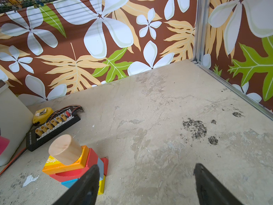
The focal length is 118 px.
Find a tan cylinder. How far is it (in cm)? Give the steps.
Position in the image: (64, 149)
Opposite edges: (54, 140), (77, 160)
Size in the image = √((77 − 54)² + (160 − 140)²) = 30 px
Real size ≈ 4.1 cm
Distance = focal length × real size / size in the image = 118 × 4.1 / 30 = 16.1 cm
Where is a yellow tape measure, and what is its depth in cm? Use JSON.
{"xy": [41, 113], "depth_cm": 39.8}
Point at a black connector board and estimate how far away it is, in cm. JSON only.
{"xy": [51, 126], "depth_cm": 35.0}
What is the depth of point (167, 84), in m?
0.419
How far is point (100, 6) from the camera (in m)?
0.397
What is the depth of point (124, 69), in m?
0.540
